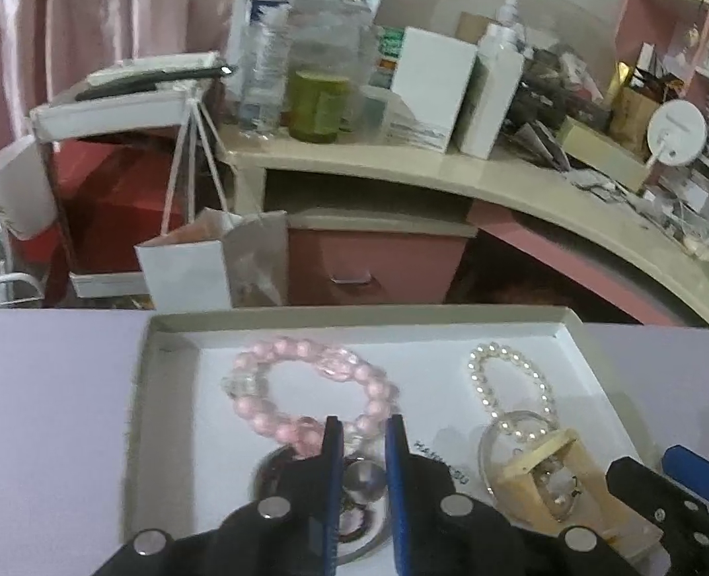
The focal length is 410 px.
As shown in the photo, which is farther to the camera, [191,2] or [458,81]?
[191,2]

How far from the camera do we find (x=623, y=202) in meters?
0.704

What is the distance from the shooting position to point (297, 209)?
0.569 metres

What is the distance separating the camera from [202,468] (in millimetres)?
175

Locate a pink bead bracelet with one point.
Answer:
(248, 408)

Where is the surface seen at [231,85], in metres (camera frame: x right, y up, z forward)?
(-0.169, 0.284, 0.497)

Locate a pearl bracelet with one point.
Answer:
(479, 382)

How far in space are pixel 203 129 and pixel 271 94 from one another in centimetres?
12.1

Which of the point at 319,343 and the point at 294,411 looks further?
the point at 319,343

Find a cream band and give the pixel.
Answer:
(545, 471)

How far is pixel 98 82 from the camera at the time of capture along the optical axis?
0.466 m

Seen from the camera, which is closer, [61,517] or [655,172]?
[61,517]

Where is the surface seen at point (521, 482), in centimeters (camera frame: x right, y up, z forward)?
(8.2, -9.4, 17.0)

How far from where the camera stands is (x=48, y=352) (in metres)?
0.205

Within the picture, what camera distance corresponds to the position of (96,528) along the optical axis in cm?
13.7

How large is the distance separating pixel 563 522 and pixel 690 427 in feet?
0.626

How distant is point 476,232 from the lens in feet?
2.123

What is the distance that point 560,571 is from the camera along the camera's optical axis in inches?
2.15

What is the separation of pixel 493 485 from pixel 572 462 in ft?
0.164

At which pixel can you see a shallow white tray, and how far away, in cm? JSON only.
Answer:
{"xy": [367, 316], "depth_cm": 25.1}

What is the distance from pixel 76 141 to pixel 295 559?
2.337 feet
